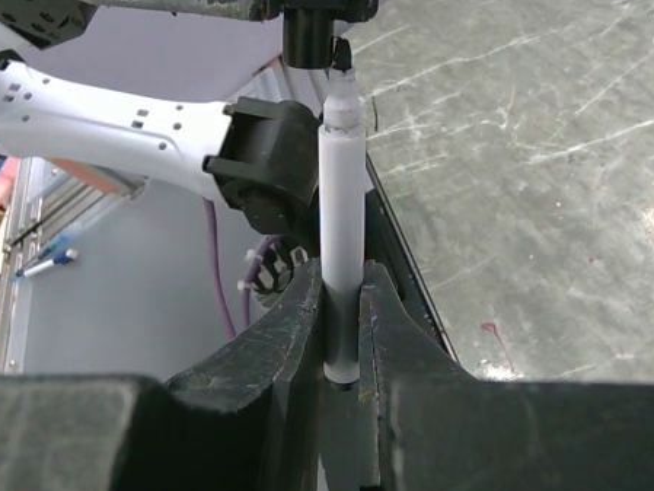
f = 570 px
Report the point-to-point distance between the black cap at column 313, row 25 and the white pen at column 340, row 222. Answer in millimeters. Say it as you would aloud.

forty-one millimetres

Please tell me the depth of the black cap at column 313, row 25 as seen from the camera. Answer in millimeters. Say it as you would aloud.

ninety-three millimetres

I need to know which is nearer the camera, pixel column 444, row 209 or pixel column 42, row 274.

pixel column 444, row 209

the white pen at column 340, row 222 or the bench at column 645, row 149 nearer to camera

the white pen

What distance is there between the bench at column 645, row 149 and pixel column 168, row 31, in millimeters? Say it as you would aloud.

five hundred nineteen millimetres

Pixel column 168, row 31: more than 350 millimetres from the lens or not? True or false?

true

From the camera's viewpoint, is pixel column 109, row 297 closer in than pixel column 42, row 112? True or false?

false

